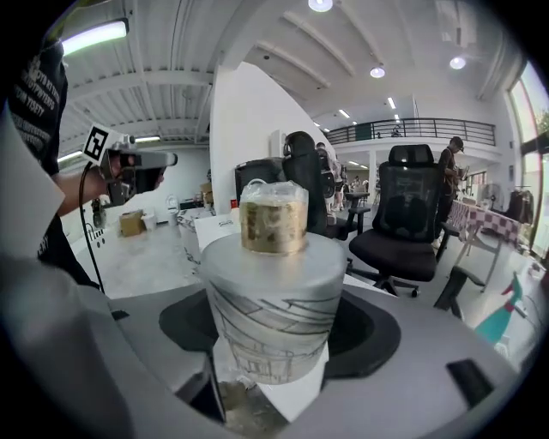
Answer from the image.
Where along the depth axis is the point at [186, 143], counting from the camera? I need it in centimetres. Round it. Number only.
363
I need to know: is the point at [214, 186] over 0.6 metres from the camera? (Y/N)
Y
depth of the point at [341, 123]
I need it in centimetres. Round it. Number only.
647
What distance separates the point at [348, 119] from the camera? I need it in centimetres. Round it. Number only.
617
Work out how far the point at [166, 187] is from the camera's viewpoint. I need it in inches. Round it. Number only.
148
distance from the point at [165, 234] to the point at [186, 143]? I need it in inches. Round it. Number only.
124
